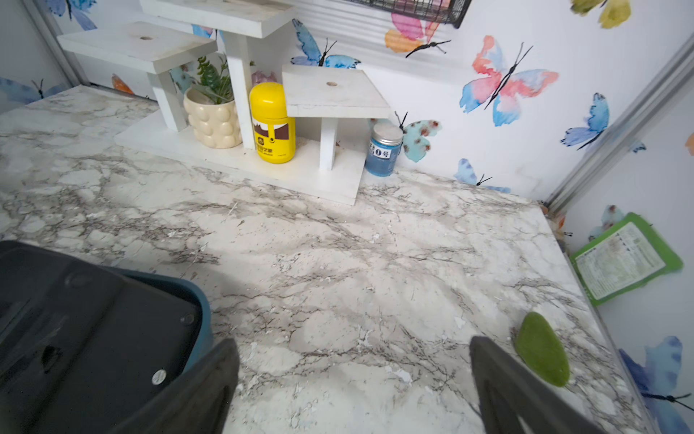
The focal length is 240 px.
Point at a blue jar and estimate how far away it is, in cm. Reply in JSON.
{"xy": [386, 134], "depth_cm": 46.5}
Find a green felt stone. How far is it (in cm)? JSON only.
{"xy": [538, 345], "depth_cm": 29.9}
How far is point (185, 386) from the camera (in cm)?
7.1
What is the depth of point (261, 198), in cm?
42.4
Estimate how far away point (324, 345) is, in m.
0.285
